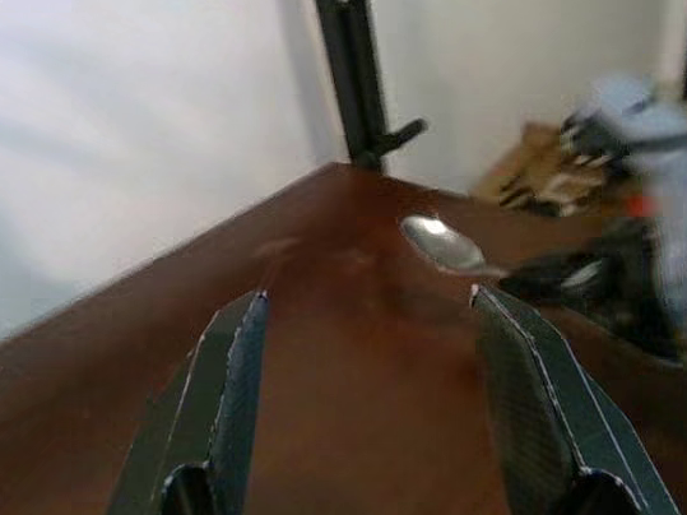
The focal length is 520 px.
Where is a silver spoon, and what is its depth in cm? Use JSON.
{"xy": [450, 250], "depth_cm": 34.0}
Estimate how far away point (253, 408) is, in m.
0.088
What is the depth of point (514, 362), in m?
0.084
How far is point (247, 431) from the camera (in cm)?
8.3
